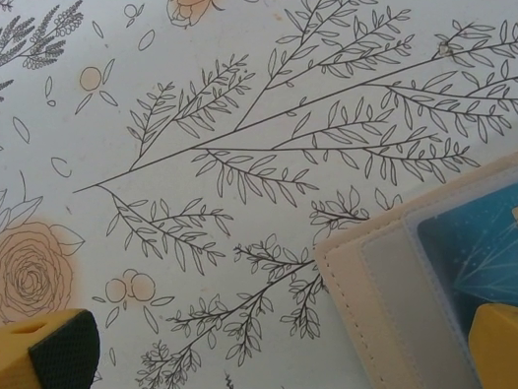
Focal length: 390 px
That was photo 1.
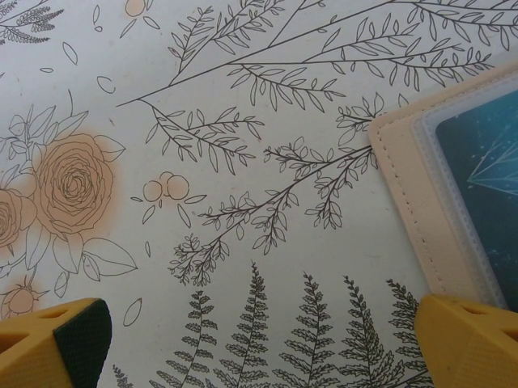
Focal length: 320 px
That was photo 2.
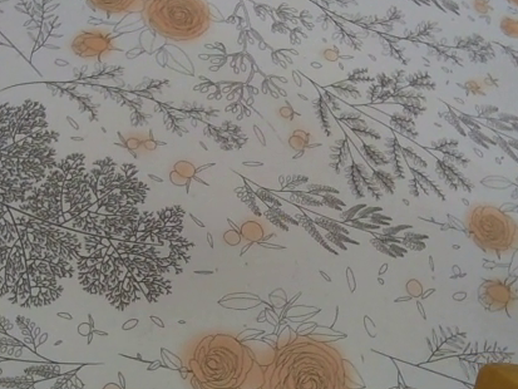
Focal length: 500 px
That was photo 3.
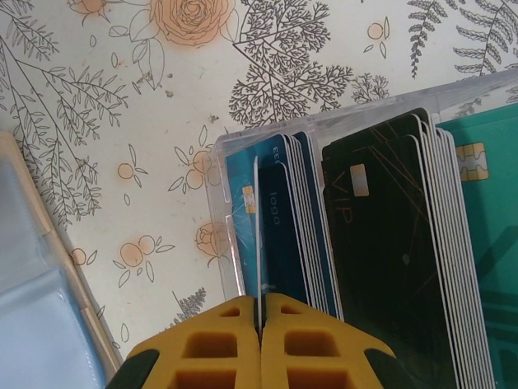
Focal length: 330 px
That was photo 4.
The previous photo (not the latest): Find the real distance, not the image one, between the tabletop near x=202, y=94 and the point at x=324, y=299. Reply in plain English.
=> It comes to 5 inches.
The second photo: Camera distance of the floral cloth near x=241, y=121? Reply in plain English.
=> Looks like 4 inches.
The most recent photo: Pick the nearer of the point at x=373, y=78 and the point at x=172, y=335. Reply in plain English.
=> The point at x=172, y=335.
